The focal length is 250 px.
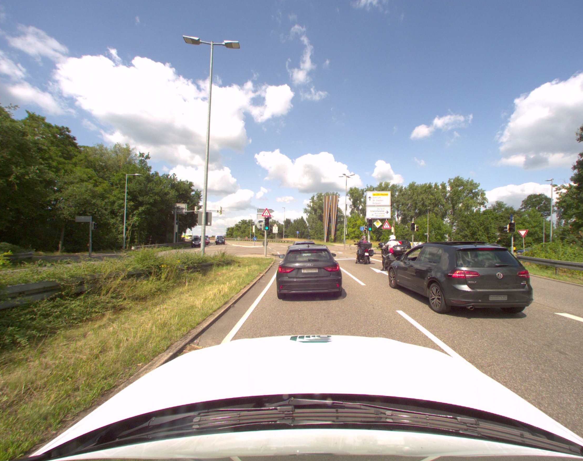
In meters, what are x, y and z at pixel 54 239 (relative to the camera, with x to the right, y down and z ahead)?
(-21.35, 0.83, 24.48)

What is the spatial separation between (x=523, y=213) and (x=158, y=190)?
93801 mm

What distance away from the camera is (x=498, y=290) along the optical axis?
4.30m

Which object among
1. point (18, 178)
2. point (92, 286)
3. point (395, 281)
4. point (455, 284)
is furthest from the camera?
point (18, 178)

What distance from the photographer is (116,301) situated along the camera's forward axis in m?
4.90

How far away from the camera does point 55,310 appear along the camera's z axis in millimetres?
4016

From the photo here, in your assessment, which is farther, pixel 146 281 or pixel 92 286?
pixel 146 281

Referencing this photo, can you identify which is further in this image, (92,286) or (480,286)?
(92,286)

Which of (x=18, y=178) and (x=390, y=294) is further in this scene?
(x=18, y=178)

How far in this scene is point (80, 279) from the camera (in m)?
4.76

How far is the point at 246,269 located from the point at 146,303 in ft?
21.3

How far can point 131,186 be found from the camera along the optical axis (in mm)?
31480

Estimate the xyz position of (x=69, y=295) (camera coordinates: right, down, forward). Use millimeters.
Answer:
(-3738, 1099, 4517)

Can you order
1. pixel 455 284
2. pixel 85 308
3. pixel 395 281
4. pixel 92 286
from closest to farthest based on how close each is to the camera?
pixel 85 308, pixel 455 284, pixel 92 286, pixel 395 281

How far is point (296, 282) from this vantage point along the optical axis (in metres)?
6.22

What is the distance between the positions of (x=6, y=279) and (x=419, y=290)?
7.06 meters

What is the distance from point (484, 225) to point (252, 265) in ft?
272

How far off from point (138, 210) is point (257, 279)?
28.6 m

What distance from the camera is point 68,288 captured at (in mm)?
4522

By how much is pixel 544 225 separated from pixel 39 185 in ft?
304

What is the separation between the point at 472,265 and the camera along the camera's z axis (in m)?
4.50

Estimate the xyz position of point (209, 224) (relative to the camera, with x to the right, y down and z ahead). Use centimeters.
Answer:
(-357, -27, 1146)

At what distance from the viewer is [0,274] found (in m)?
3.42
